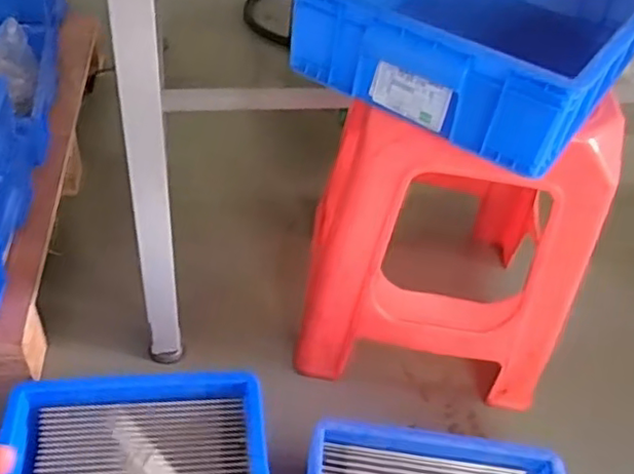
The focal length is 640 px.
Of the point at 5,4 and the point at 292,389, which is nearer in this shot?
the point at 292,389

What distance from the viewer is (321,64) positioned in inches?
26.34

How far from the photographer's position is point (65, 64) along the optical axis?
1220 millimetres

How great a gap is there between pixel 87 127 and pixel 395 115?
2.377 ft

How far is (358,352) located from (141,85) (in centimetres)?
53.0

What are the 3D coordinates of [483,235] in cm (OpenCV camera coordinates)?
(29.5, -0.3, 115.7)

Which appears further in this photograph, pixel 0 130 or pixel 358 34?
pixel 0 130

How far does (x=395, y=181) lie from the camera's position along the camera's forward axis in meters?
0.725

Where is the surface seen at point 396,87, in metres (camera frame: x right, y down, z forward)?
(0.078, -0.149, 0.637)

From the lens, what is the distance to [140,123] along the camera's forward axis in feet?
2.082

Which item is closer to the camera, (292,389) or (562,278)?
(562,278)

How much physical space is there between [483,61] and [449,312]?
380 mm

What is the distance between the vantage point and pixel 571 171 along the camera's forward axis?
692mm

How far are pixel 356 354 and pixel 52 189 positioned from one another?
0.543 m

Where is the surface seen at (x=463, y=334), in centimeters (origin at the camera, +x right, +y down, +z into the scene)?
(19.1, 12.8, 85.4)

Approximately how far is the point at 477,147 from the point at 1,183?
2.092 feet

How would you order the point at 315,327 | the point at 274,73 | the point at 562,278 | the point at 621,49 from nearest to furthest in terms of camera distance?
the point at 621,49 → the point at 562,278 → the point at 315,327 → the point at 274,73

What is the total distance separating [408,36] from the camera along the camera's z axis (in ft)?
1.935

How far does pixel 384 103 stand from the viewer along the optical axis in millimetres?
655

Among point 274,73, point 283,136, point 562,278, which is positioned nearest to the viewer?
point 562,278

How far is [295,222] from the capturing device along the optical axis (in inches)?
45.24

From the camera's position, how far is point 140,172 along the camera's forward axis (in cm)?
67.7

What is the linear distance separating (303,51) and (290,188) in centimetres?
52.3
